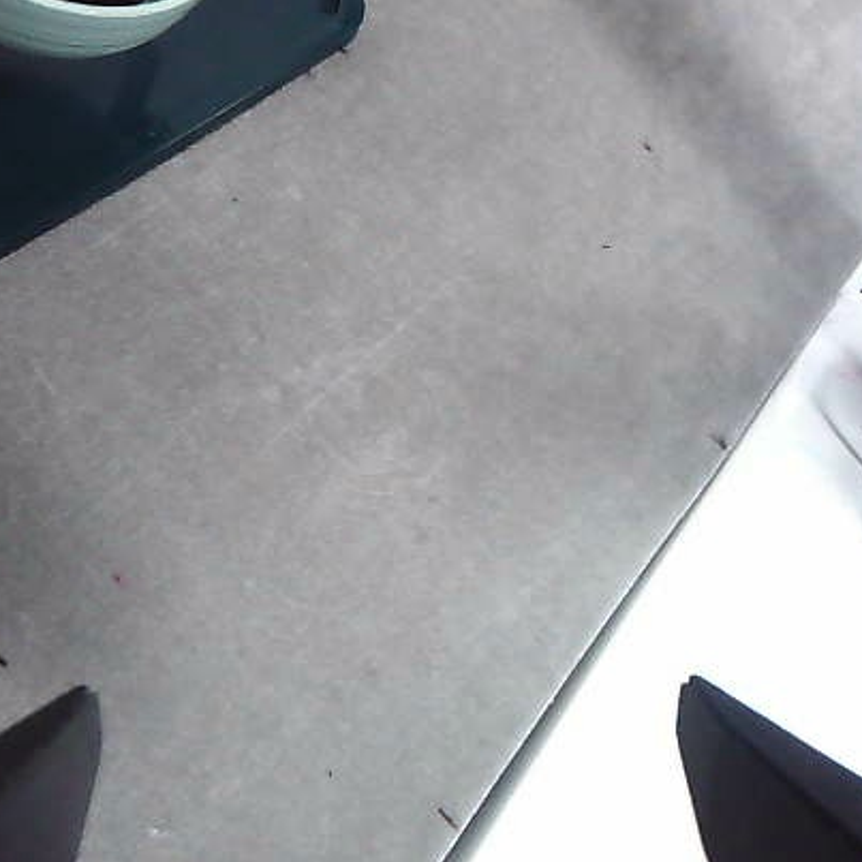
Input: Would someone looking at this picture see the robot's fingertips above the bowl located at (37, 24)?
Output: no
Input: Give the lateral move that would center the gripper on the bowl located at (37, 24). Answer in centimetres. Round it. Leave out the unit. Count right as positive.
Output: -11
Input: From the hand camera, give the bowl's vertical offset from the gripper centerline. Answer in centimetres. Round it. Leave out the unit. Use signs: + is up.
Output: +9
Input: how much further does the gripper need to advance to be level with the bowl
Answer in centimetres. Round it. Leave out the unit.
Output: 21
